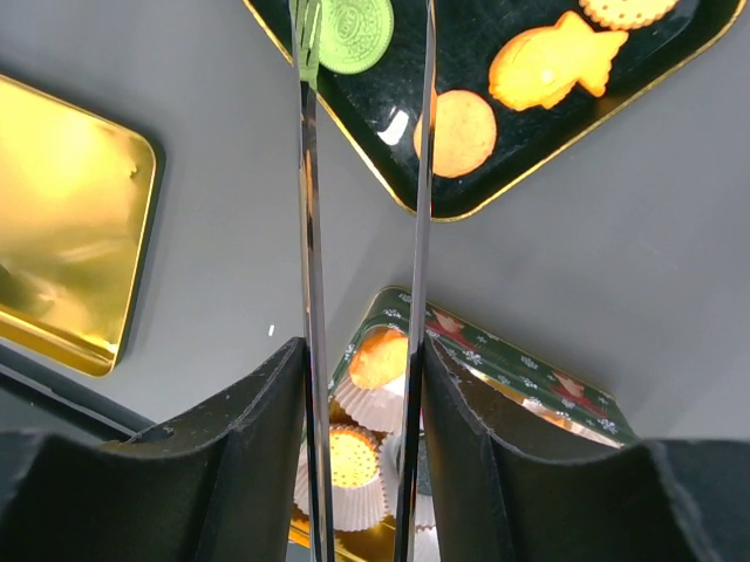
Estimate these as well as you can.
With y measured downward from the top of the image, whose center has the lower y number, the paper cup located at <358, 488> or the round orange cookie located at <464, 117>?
the round orange cookie
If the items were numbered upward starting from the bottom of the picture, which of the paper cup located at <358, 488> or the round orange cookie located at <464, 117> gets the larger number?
the round orange cookie
